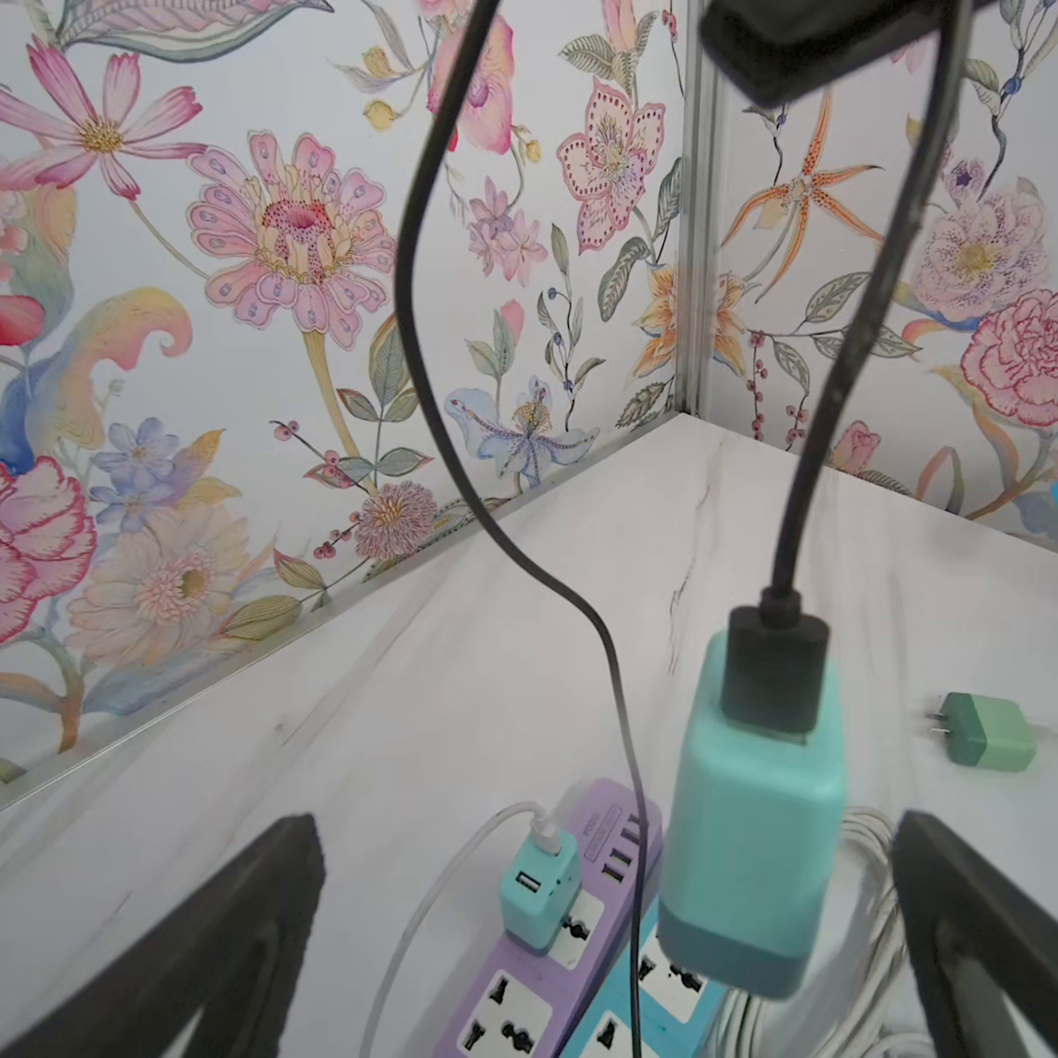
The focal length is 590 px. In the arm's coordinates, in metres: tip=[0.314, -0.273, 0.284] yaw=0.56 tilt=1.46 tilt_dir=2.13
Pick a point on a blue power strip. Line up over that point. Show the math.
Blue power strip: at (679, 997)
Where the gripper would land: below the image
Error right in the image: about 0.026 m
Error up in the image: about 0.065 m
Image right, in the arm's axes = (cos(yaw), sin(yaw)) = (cos(0.56), sin(0.56)) = (0.847, 0.531)
Image up, in the arm's axes = (-sin(yaw), cos(yaw)) = (-0.531, 0.847)
Move = error right * image right + error up * image up = 0.026 * (0.847, 0.531) + 0.065 * (-0.531, 0.847) = (-0.012, 0.069) m
Target = tip + move = (0.314, -0.273) + (-0.012, 0.069) = (0.302, -0.204) m
Distance to move = sqrt((-0.012)^2 + 0.069^2) = 0.070 m
Lined up before moving (within 0.02 m)? 0.070 >= 0.02, so no
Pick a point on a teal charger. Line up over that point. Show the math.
Teal charger: at (761, 784)
Where the gripper would land: below the image
Error right in the image: about 0.023 m
Error up in the image: about 0.003 m
Image right, in the arm's axes = (cos(yaw), sin(yaw)) = (cos(0.56), sin(0.56)) = (0.847, 0.531)
Image up, in the arm's axes = (-sin(yaw), cos(yaw)) = (-0.531, 0.847)
Move = error right * image right + error up * image up = 0.023 * (0.847, 0.531) + 0.003 * (-0.531, 0.847) = (0.018, 0.015) m
Target = tip + move = (0.314, -0.273) + (0.018, 0.015) = (0.332, -0.258) m
Distance to move = sqrt(0.018^2 + 0.015^2) = 0.023 m
Lined up before moving (within 0.02 m)? 0.023 >= 0.02, so no
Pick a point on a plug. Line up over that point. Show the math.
Plug: at (543, 875)
Where the gripper would land: below the image
Error right in the image: about -0.037 m
Error up in the image: about 0.099 m
Image right, in the arm's axes = (cos(yaw), sin(yaw)) = (cos(0.56), sin(0.56)) = (0.847, 0.531)
Image up, in the arm's axes = (-sin(yaw), cos(yaw)) = (-0.531, 0.847)
Move = error right * image right + error up * image up = -0.037 * (0.847, 0.531) + 0.099 * (-0.531, 0.847) = (-0.084, 0.064) m
Target = tip + move = (0.314, -0.273) + (-0.084, 0.064) = (0.230, -0.209) m
Distance to move = sqrt((-0.084)^2 + 0.064^2) = 0.106 m
Lined up before moving (within 0.02 m)? 0.106 >= 0.02, so no
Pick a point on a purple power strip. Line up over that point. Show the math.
Purple power strip: at (520, 1008)
Where the gripper would land: below the image
Error right in the image: about -0.049 m
Error up in the image: about 0.064 m
Image right, in the arm's axes = (cos(yaw), sin(yaw)) = (cos(0.56), sin(0.56)) = (0.847, 0.531)
Image up, in the arm's axes = (-sin(yaw), cos(yaw)) = (-0.531, 0.847)
Move = error right * image right + error up * image up = -0.049 * (0.847, 0.531) + 0.064 * (-0.531, 0.847) = (-0.075, 0.028) m
Target = tip + move = (0.314, -0.273) + (-0.075, 0.028) = (0.239, -0.245) m
Distance to move = sqrt((-0.075)^2 + 0.028^2) = 0.080 m
Lined up before moving (within 0.02 m)? 0.080 >= 0.02, so no
